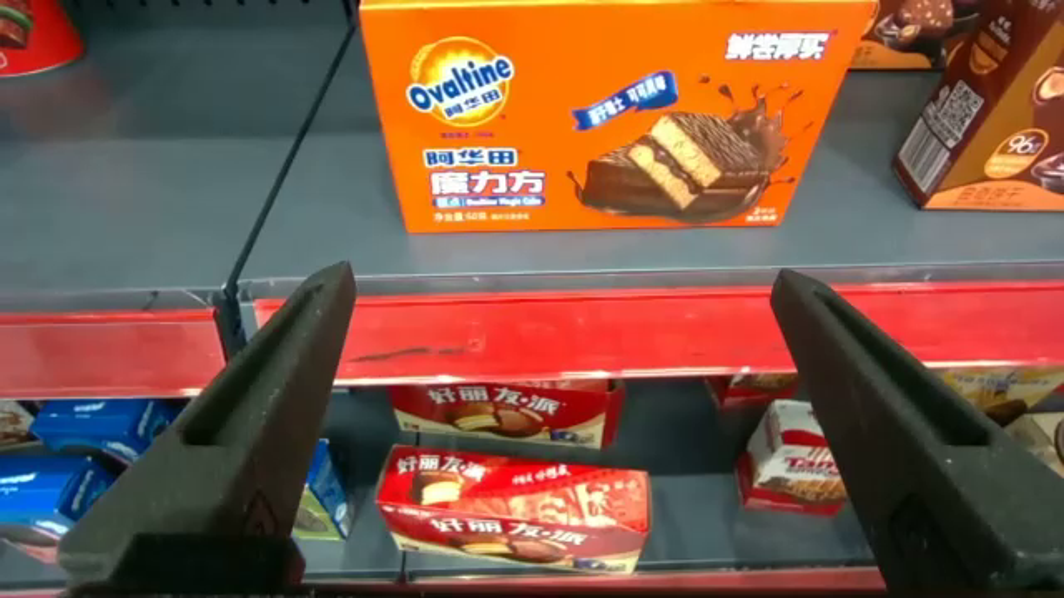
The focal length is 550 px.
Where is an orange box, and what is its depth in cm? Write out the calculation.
Location: (586, 113)
Opposite edges: (381, 116), (825, 116)
Apparent span = 825 - 381 = 444 px
Physical span: about 17.4 cm
Depth = focal length * physical span / apparent span = 550 * 17.4 / 444 = 21.6 cm
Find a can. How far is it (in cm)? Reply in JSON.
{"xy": [42, 44], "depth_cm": 36.7}
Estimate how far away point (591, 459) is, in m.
0.62
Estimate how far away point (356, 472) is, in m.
0.60
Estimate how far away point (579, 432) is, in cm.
61.3
